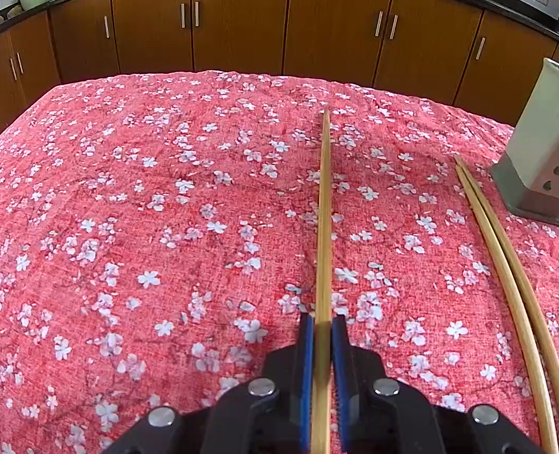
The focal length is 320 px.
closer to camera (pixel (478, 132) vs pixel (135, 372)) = Pixel (135, 372)
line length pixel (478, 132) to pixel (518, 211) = 0.112 metres
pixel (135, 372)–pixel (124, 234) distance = 0.076 metres
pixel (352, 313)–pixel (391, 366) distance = 0.029 metres
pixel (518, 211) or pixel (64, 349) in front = Pixel (64, 349)
